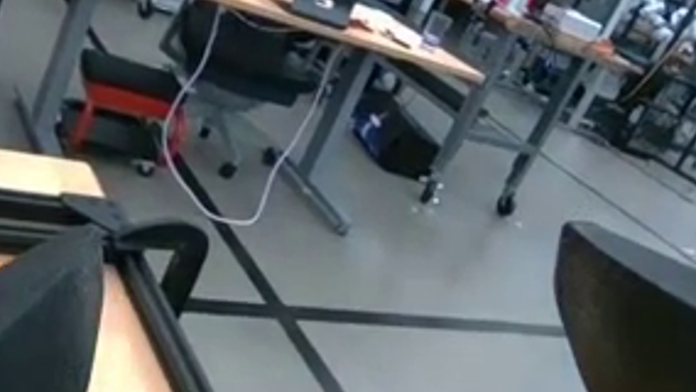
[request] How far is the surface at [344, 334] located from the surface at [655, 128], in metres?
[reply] Looks like 3.556 metres.
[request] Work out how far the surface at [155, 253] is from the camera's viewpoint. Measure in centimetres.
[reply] That's 71.2 centimetres.
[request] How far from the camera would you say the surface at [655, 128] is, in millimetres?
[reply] 5277 millimetres from the camera.
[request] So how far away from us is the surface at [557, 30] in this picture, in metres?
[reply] Roughly 3.720 metres.
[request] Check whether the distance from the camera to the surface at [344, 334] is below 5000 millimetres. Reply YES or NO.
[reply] YES.
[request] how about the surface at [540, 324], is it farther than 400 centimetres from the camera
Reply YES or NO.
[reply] NO.
